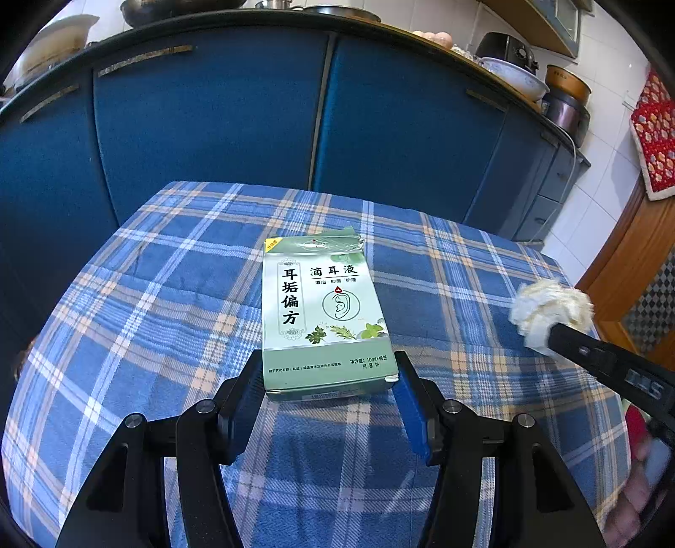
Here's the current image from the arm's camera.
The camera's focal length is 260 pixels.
> How wide is the green medicine box, for grasping purposes in centimetres? A rough figure will do.
5 cm
> How far is it from the green medicine box seen at x=322, y=314 over to the blue plaid tablecloth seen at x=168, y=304 in centimetres? A rough figure will do.
11 cm
> If you measured from the camera, would the blue plaid tablecloth or the green medicine box be closer?
the green medicine box
